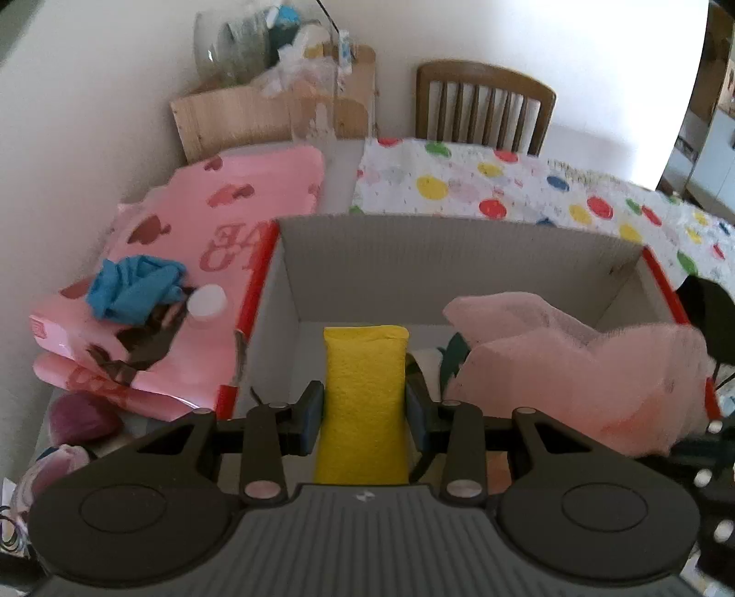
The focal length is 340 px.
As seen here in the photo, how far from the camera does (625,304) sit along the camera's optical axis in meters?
0.22

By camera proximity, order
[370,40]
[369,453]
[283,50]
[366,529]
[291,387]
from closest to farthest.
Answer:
[366,529] → [369,453] → [291,387] → [283,50] → [370,40]

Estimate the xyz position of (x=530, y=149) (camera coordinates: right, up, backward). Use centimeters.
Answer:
(55.2, 52.1, -96.7)

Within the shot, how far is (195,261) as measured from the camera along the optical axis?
12.77 inches

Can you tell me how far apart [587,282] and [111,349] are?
0.39 metres

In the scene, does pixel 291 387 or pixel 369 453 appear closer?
pixel 369 453

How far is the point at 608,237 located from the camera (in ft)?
0.65

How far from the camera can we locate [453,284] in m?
0.24

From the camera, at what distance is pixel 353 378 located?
0.481 ft

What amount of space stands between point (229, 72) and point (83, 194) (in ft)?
1.18

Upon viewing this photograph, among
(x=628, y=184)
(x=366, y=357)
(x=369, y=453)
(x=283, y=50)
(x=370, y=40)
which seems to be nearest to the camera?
(x=369, y=453)

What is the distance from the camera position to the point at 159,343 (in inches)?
10.07

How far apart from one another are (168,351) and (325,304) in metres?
0.14

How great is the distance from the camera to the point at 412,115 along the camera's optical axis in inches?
40.21

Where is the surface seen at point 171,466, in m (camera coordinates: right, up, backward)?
(-0.042, -0.035, -0.060)

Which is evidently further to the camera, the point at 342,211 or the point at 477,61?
the point at 477,61

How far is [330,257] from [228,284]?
0.12 meters

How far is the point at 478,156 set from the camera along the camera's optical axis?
467 millimetres

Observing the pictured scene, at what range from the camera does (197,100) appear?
444 mm

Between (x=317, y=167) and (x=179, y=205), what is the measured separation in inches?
7.22

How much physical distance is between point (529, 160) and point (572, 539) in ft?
1.83

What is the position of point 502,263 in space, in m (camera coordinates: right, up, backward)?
(0.096, 0.030, -0.226)
